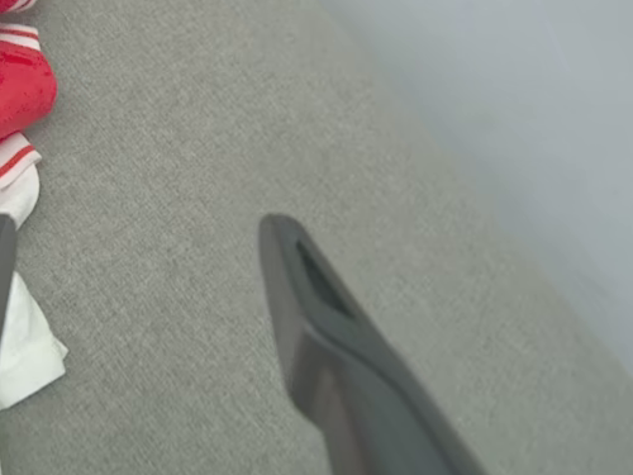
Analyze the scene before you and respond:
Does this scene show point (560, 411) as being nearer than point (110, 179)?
No

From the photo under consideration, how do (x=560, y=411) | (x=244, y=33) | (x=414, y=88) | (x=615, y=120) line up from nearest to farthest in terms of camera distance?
(x=244, y=33) → (x=560, y=411) → (x=615, y=120) → (x=414, y=88)

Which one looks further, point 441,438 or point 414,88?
point 414,88

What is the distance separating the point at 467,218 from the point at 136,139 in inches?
8.43

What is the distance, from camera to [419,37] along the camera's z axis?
57.5 centimetres

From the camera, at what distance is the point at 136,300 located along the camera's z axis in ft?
0.899

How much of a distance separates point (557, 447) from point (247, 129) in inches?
9.53

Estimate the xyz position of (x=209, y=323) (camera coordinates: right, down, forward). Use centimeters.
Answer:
(-4.9, 4.0, 29.1)

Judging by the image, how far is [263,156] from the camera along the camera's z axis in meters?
0.336

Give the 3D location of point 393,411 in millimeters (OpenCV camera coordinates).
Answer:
(8, 20, 77)

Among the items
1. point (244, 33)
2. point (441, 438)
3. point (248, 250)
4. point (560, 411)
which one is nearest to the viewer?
point (441, 438)

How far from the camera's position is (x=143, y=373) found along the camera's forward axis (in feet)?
0.879

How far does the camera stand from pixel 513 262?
1.399ft

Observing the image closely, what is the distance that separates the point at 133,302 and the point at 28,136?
9.3cm

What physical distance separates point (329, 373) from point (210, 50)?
0.289m

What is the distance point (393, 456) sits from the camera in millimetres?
73

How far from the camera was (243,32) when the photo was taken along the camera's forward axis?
359 mm

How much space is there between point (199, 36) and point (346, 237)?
0.452 feet

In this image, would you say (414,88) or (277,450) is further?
(414,88)

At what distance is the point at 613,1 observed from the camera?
479 mm

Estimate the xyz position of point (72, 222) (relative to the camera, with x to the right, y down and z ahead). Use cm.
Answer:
(-10.9, -0.6, 26.7)

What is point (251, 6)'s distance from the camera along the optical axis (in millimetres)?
371

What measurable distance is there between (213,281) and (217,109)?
9.5 cm
